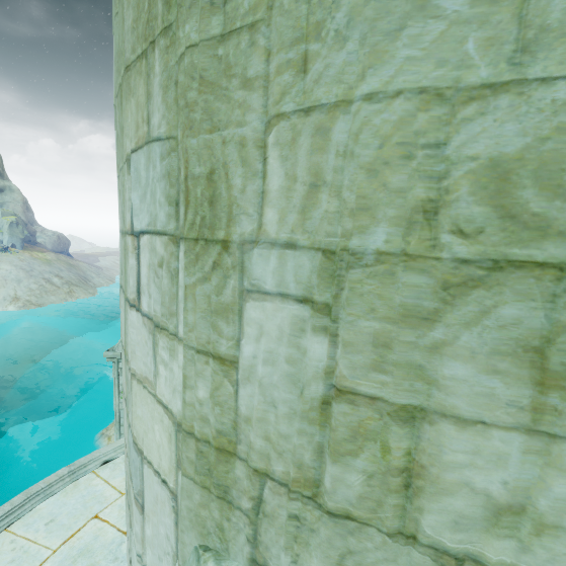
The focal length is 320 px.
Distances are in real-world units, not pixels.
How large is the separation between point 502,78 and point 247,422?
1.19 metres

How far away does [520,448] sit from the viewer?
763mm

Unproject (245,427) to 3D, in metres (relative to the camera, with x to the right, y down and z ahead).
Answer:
(-0.13, 0.51, 1.14)

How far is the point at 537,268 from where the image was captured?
28.0 inches

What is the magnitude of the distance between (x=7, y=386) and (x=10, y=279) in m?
17.1

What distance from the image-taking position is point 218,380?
46.6 inches

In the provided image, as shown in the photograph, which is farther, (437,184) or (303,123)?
(303,123)

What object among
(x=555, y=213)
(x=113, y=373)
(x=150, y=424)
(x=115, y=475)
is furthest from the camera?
(x=113, y=373)

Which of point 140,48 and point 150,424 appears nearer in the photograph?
point 140,48

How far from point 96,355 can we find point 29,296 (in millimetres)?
19961

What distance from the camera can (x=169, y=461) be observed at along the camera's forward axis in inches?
58.4

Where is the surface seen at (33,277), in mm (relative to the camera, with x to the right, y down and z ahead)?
(-33348, -658, 44058)

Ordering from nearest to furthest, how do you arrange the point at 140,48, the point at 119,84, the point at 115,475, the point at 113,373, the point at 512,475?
the point at 512,475, the point at 140,48, the point at 119,84, the point at 115,475, the point at 113,373

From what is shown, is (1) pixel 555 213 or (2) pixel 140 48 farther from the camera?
(2) pixel 140 48

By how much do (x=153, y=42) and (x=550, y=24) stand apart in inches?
52.3

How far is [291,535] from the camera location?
107 centimetres

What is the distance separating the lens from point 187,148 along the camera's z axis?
3.83 ft

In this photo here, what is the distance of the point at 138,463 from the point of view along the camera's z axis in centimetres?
179

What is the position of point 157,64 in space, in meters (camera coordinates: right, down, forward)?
(-0.49, -0.86, 1.30)

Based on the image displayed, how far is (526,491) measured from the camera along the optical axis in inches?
30.6

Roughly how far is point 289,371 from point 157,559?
1.52 m

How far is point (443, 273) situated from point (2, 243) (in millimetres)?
60574

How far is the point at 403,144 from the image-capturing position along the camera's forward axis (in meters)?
0.78
